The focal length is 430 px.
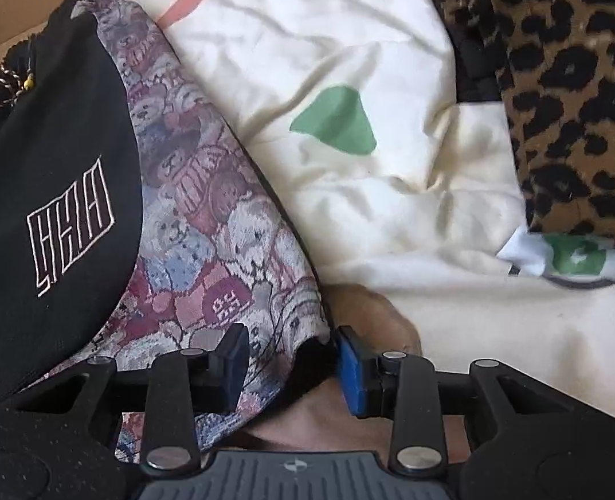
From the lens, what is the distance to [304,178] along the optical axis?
8.81 inches

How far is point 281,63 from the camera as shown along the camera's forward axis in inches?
10.40

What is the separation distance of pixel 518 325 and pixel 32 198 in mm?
329

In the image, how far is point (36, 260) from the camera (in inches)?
9.81

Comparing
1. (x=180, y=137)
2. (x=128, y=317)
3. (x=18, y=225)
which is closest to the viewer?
(x=128, y=317)

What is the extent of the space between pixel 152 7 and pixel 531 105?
0.38 m

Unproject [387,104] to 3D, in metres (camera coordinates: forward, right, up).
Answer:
(0.222, 0.044, 0.080)

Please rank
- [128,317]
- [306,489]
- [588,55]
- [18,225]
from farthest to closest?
[18,225], [128,317], [588,55], [306,489]

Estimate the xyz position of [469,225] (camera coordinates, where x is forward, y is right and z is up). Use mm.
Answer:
(177, 71, 10)

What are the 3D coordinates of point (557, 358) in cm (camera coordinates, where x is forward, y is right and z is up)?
(14.1, 9.7, -4.3)

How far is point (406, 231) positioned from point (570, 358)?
0.289 feet

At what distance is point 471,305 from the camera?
160 mm

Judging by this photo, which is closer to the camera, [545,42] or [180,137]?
[545,42]

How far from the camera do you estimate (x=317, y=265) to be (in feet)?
0.61

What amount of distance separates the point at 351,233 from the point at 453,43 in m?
0.14

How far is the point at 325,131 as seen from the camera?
235 millimetres

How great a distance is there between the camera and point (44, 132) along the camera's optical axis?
0.31m

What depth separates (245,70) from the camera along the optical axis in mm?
274

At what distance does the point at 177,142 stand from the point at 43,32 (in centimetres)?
34.0

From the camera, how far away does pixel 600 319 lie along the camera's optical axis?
13.9 cm

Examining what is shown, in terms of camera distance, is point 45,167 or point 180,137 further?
point 45,167

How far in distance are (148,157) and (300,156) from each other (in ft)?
0.31

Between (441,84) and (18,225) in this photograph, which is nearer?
(441,84)
